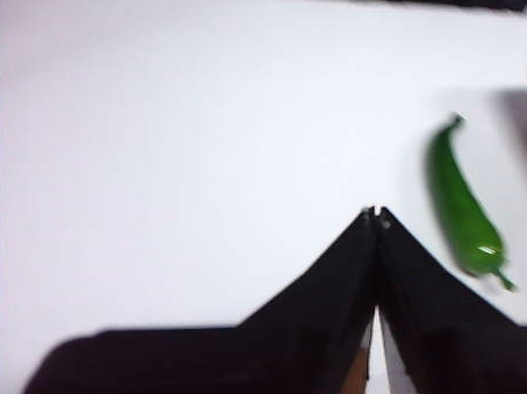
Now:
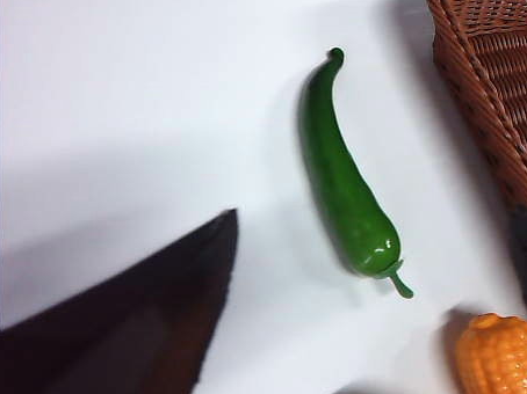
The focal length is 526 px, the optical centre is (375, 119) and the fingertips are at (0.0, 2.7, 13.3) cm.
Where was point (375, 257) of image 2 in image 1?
[485, 257]
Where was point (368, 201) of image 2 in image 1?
[479, 212]
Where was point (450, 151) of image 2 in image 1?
out of view
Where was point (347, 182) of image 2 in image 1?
[463, 198]
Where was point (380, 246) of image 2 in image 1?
[488, 248]
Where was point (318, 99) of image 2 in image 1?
[440, 143]
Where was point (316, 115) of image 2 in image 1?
[439, 151]
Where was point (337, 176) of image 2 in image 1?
[454, 193]
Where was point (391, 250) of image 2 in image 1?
[498, 255]
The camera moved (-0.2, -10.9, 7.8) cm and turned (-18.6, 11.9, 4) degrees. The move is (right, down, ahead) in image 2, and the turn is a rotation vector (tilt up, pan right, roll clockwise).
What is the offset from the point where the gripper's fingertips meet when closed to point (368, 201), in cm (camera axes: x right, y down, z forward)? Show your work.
Same point in image 1: (479, 212)
Lens distortion: small
Without the rotation = (479, 212) rotated by (18.6, -11.9, -4) degrees = (368, 36)
Disparity in y = 36 - 201 = -165 px
Pixels from centre = 36 - 119 = -83 px
Depth = (focal length * move down - pixels from centre * move ahead) / disparity = (526 * (-10.9) - (-83) * 7.8) / (-165) = (-5733.4 - (-647.4)) / (-165) = -5086 / (-165) = 30.8 cm
Right of the camera = (x - centre x) * depth / focal length = (368 - 375) * 30.8 / 526 = -0.4 cm
Down from the camera = (y - centre y) * depth / focal length = (201 - 119) * 30.8 / 526 = 4.8 cm
From the fingertips = (right, down, depth) - fingertips = (-0.4, 4.8, 30.8) - (0.0, 2.7, 13.3) = (-0.4, 2.1, 17.5) cm
If I closed now, would that point be between the fingertips? no
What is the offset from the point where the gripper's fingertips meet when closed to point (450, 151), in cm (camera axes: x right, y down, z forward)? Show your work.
Same point in image 1: out of view, so can't triangulate
Depth: about 39.3 cm
Right of the camera = (x - centre x) * depth / focal length = (450 - 375) * 39.3 / 526 = 5.6 cm
Down from the camera = (y - centre y) * depth / focal length = (151 - 119) * 39.3 / 526 = 2.4 cm
From the fingertips = (right, down, depth) - fingertips = (5.6, 2.4, 39.3) - (0.0, 2.7, 13.3) = (5.6, -0.3, 26.0) cm
If I closed now, would that point be between the fingertips? no
